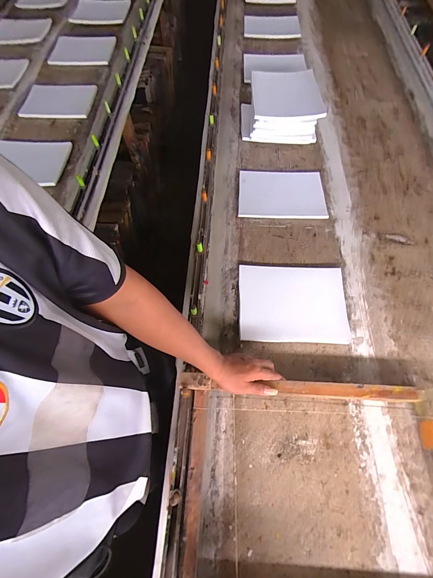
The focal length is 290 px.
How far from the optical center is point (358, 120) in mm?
1027

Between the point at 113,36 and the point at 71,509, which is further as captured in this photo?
the point at 113,36

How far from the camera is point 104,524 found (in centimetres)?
37.7

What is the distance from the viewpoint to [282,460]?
58.9 cm

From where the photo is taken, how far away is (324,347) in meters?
0.69

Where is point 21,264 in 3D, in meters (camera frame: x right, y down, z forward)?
(-0.181, -0.022, 0.266)

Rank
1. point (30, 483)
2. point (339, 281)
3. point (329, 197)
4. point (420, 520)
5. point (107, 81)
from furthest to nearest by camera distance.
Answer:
1. point (107, 81)
2. point (329, 197)
3. point (339, 281)
4. point (420, 520)
5. point (30, 483)

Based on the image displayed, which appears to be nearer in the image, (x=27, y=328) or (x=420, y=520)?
(x=27, y=328)

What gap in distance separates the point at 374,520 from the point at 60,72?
1675mm

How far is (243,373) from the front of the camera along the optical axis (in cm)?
58.8

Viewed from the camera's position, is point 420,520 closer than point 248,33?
Yes

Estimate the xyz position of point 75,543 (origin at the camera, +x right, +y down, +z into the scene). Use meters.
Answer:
(-0.160, 0.287, 0.324)

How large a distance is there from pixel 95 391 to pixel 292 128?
972 mm

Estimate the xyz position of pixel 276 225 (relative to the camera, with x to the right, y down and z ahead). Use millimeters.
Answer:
(183, -191, 864)

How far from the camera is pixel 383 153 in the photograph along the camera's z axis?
3.224ft

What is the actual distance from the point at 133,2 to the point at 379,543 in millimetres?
2025

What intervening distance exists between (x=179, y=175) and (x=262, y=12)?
892mm

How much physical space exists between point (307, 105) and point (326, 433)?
3.488ft

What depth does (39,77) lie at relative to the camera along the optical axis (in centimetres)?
111.1

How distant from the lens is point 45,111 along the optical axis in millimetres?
1048

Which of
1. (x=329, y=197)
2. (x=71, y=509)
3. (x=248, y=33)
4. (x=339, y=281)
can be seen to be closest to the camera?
(x=71, y=509)

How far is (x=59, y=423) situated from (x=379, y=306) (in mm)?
739

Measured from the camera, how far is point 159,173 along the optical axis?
1.86m
